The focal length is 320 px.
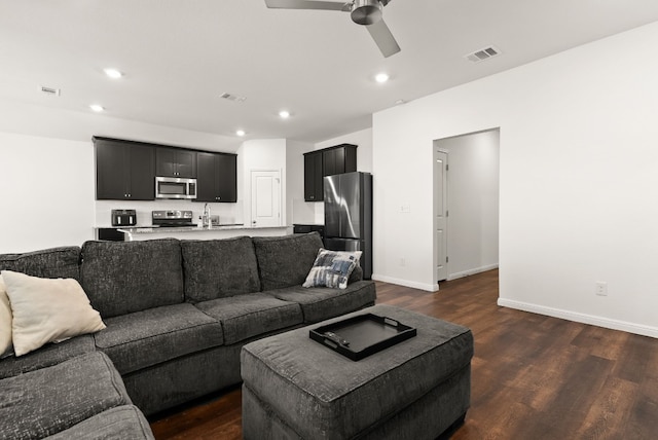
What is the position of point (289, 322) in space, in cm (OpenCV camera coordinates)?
(-28, 72, 224)

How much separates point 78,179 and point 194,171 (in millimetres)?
1895

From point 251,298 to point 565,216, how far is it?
3.20 metres

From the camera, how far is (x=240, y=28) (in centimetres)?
275

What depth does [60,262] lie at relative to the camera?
6.44ft

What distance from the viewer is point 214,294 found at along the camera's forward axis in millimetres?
2443

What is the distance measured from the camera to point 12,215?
502cm

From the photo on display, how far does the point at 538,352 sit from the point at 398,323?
5.16ft

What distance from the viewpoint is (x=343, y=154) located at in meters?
6.08

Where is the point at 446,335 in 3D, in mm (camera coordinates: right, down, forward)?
(597, 587, 1611)

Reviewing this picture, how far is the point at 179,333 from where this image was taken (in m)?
1.79

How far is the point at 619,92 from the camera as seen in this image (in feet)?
9.64

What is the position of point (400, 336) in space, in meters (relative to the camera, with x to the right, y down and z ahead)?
(0.34, 0.56, 1.53)

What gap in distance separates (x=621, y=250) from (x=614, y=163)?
0.81m

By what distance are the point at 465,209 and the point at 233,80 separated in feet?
13.9

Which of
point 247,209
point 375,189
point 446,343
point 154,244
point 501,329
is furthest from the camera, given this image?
point 247,209

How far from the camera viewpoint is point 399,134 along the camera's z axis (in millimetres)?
4770

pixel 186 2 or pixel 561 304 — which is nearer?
pixel 186 2

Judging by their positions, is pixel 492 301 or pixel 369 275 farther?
pixel 369 275

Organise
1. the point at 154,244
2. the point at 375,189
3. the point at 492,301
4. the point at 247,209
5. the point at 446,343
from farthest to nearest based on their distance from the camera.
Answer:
the point at 247,209, the point at 375,189, the point at 492,301, the point at 154,244, the point at 446,343

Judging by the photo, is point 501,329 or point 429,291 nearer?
point 501,329

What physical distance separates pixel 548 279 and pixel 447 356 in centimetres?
259

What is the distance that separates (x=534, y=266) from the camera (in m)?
3.50
